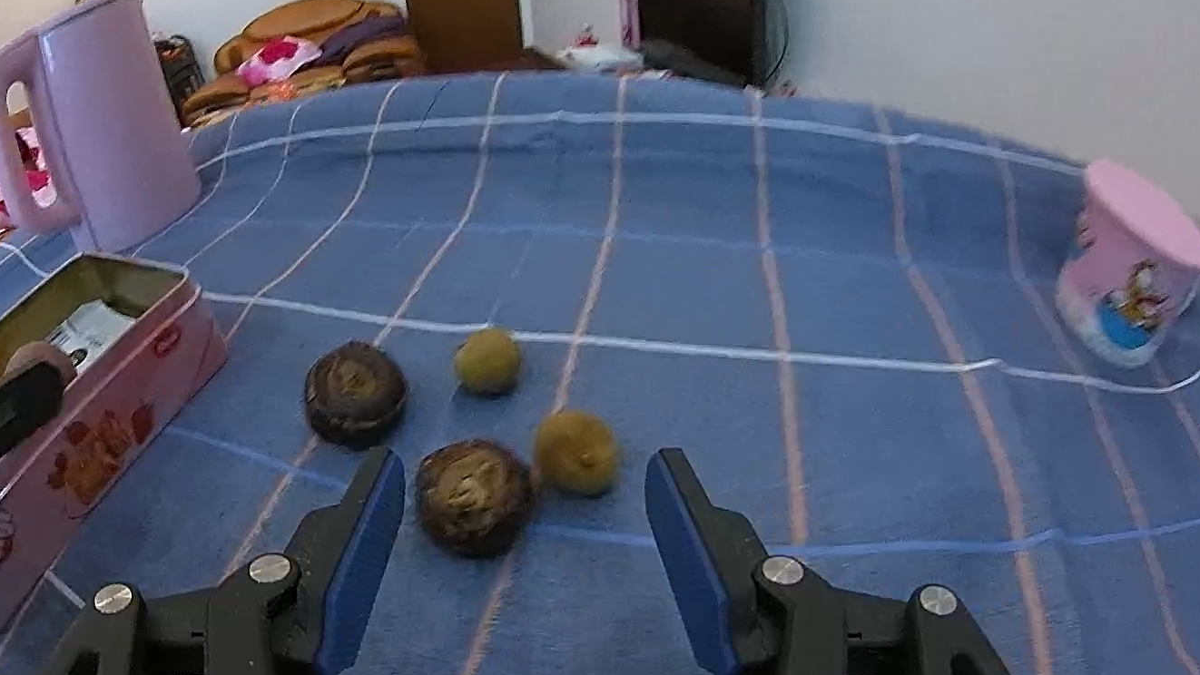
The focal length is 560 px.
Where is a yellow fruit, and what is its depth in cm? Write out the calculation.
Location: (576, 451)
Opposite edges: (534, 446), (621, 461)
Size in pixels = √((621 - 534)² + (461 - 446)²) = 88 px
True size ≈ 2.8 cm
Distance = focal length · true size / size in pixels = 560 · 2.8 / 88 = 17.8 cm
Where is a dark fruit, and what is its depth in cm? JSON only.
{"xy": [477, 496], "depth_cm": 15.5}
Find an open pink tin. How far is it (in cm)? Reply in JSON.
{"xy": [107, 417], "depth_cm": 18.5}
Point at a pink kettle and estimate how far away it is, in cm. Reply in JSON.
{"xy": [89, 136], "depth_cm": 32.8}
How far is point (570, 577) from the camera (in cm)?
15.2
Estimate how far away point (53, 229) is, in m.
0.33
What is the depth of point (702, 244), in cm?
29.0
